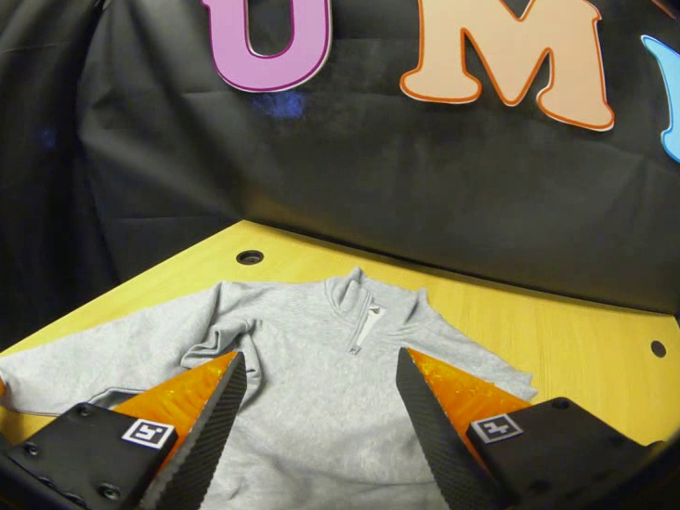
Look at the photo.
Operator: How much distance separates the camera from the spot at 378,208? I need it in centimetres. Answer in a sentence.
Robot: The spot at 378,208 has a depth from the camera of 50.8 cm.
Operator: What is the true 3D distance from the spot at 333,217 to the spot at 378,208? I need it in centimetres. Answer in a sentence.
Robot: Measured point to point, the spot at 333,217 and the spot at 378,208 are 9.2 cm apart.
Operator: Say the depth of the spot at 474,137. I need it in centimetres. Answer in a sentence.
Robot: The spot at 474,137 has a depth from the camera of 38.4 cm.
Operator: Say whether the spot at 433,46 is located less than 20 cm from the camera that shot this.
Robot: No.
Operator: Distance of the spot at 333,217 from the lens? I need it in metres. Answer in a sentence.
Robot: The distance from the camera to the spot at 333,217 is 0.554 m.
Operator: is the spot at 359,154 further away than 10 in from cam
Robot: Yes.
